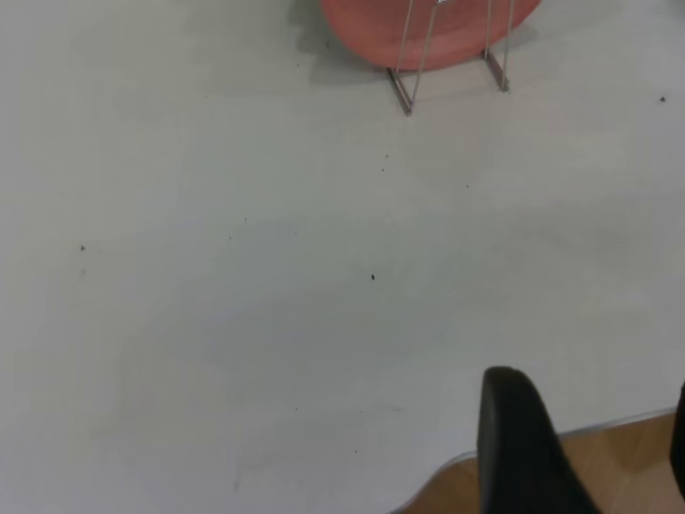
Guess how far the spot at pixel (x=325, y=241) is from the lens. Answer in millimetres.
488 millimetres.
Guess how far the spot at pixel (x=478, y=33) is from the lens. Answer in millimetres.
542 millimetres.
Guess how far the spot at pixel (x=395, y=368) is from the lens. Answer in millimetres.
444 millimetres.
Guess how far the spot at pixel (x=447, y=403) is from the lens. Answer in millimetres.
434 millimetres.
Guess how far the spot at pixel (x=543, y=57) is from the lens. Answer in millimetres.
562 millimetres.
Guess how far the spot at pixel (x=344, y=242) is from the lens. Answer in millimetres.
487 millimetres.
